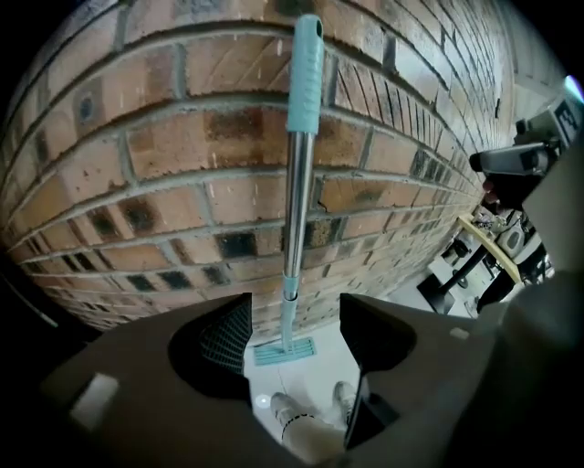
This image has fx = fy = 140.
How far is it from the mop at (297, 211) over to the point at (214, 169)? Measure in cm. Return JSON.
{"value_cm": 8.5}
So how far away from us is the mop at (297, 211) in this picture? Measure in cm. Return JSON.
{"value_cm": 13.3}
Tell me which of the point at (255, 172) and the point at (297, 149) sits nearer to the lens. Return JSON.
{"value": "point at (297, 149)"}
What depth does the camera see the point at (274, 175) at? Measure in cm. Return JSON.
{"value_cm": 12.8}
What is the depth value of the point at (297, 200)? Measure in cm. Return JSON.
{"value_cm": 12.9}
which is deeper the point at (214, 169) or the point at (244, 283)
Return JSON.
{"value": "point at (244, 283)"}
